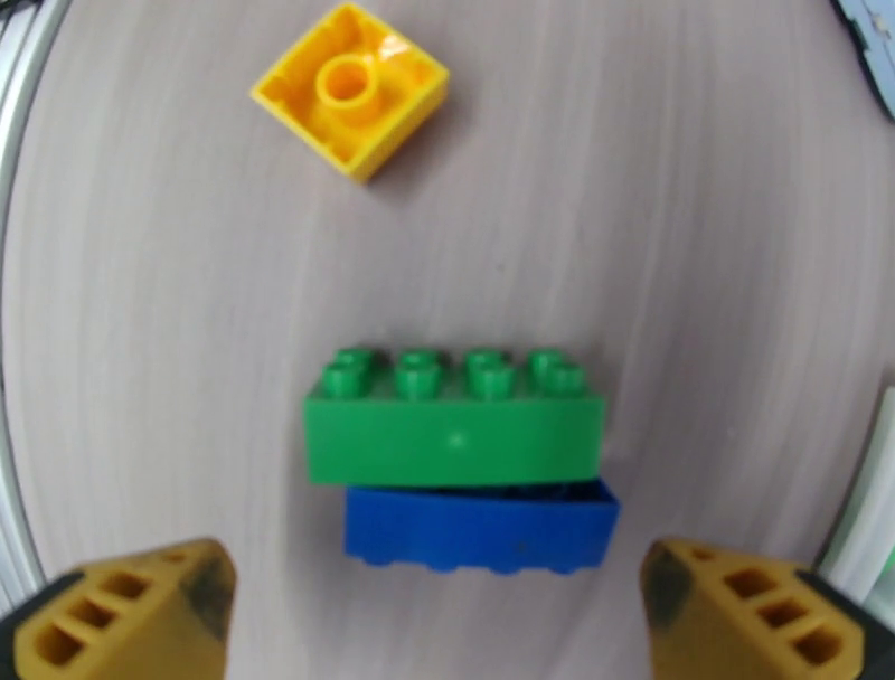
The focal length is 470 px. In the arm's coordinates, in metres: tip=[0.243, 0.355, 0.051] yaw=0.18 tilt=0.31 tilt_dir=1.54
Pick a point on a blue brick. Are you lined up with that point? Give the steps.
Blue brick: pixel (481, 528)
Where the gripper would land: (451, 550)
Error right in the image ≈ 0.006 m
Error up in the image ≈ 0.006 m
Image right, in the arm's axes = (cos(yaw), sin(yaw)) = (cos(0.18), sin(0.18)) = (0.984, 0.179)
Image up, in the arm's axes = (-sin(yaw), cos(yaw)) = (-0.179, 0.984)
Move = error right × image right + error up × image up = 0.006 × (0.984, 0.179) + 0.006 × (-0.179, 0.984) = (0.005, 0.007) m
Goal = tip + move = (0.243, 0.355) + (0.005, 0.007) = (0.248, 0.362) m
Distance to move = √(0.005² + 0.007²) = 0.009 m
Lined up (within 0.02 m)? 0.009 < 0.02, so yes
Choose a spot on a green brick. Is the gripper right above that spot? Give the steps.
Green brick: pixel (453, 432)
Where the gripper would land: (451, 550)
Error right in the image ≈ 0.000 m
Error up in the image ≈ 0.029 m
Image right, in the arm's axes = (cos(yaw), sin(yaw)) = (cos(0.18), sin(0.18)) = (0.984, 0.179)
Image up, in the arm's axes = (-sin(yaw), cos(yaw)) = (-0.179, 0.984)
Move = error right × image right + error up × image up = 0.000 × (0.984, 0.179) + 0.029 × (-0.179, 0.984) = (-0.005, 0.029) m
Goal = tip + move = (0.243, 0.355) + (-0.005, 0.029) = (0.238, 0.384) m
Distance to move = √((-0.005)² + 0.029²) = 0.029 m
Lined up (within 0.02 m)? 0.029 ≥ 0.02, so no
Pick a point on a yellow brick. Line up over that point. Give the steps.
Yellow brick: pixel (350, 87)
Where the gripper would land: (451, 550)
Error right in the image ≈ -0.022 m
Error up in the image ≈ 0.106 m
Image right, in the arm's axes = (cos(yaw), sin(yaw)) = (cos(0.18), sin(0.18)) = (0.984, 0.179)
Image up, in the arm's axes = (-sin(yaw), cos(yaw)) = (-0.179, 0.984)
Move = error right × image right + error up × image up = -0.022 × (0.984, 0.179) + 0.106 × (-0.179, 0.984) = (-0.041, 0.100) m
Goal = tip + move = (0.243, 0.355) + (-0.041, 0.100) = (0.202, 0.455) m
Distance to move = √((-0.041)² + 0.100²) = 0.108 m
Lined up before moving (within 0.02 m)? 0.108 ≥ 0.02, so no
